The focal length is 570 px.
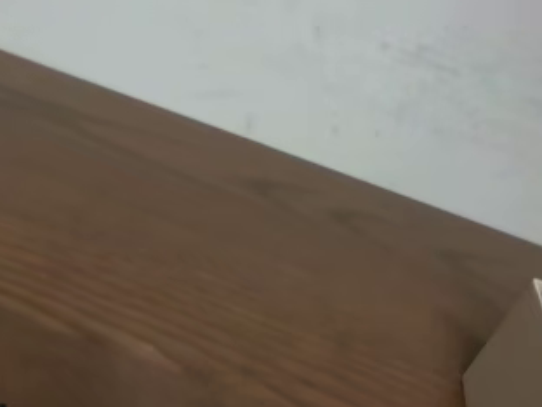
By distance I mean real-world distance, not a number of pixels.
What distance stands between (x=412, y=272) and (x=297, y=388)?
7.84 inches

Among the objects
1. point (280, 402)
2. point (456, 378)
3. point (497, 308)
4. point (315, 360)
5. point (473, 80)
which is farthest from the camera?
point (473, 80)

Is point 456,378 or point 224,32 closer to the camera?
point 456,378

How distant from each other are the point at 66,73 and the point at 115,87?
2.09 inches

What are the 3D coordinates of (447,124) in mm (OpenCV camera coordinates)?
(182, -81, 586)

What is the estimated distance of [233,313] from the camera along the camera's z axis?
368 millimetres

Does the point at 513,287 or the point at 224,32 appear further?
the point at 224,32

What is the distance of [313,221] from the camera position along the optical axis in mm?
508

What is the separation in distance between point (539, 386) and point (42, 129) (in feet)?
1.394

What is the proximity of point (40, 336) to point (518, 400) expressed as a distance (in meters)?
0.261

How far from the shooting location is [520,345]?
0.323m

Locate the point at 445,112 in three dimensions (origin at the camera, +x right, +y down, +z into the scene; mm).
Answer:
(178, -92, 581)

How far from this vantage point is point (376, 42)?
55.8 cm

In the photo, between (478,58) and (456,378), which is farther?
(478,58)

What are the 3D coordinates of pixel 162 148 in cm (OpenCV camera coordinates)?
(-10.2, -5.1, 53.5)

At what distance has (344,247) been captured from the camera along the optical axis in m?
0.490

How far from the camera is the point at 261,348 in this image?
349mm

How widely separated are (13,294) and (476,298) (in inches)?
14.54

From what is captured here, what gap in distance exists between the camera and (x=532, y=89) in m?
0.560

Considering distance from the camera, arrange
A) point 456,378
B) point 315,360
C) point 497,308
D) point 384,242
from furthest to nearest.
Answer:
point 384,242 → point 497,308 → point 456,378 → point 315,360

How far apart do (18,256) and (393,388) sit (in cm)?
25.1

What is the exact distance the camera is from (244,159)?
1.875 feet

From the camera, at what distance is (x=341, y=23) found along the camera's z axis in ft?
1.818
